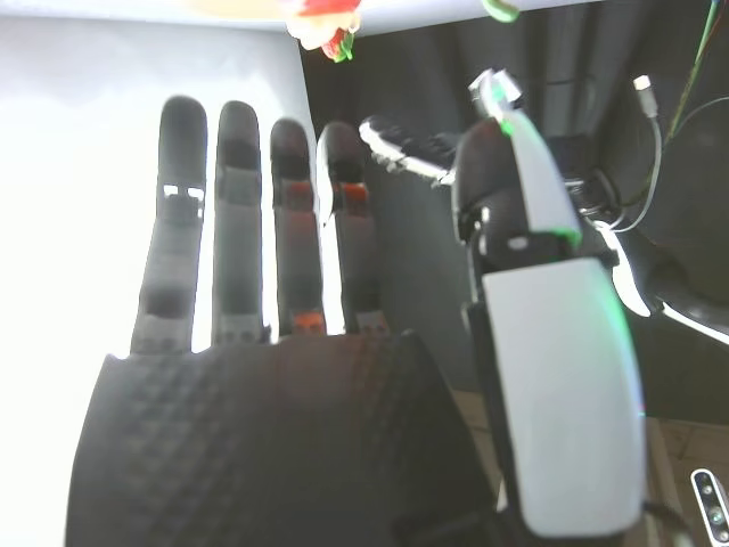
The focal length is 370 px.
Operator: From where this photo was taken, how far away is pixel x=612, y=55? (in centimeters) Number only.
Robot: 73
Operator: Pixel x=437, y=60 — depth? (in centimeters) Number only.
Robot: 83
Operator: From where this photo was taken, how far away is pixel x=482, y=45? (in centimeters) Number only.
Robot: 79
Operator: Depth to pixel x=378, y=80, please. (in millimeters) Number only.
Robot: 869
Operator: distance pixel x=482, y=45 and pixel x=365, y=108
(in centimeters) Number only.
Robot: 30
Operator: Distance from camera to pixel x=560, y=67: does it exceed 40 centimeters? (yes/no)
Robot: Yes
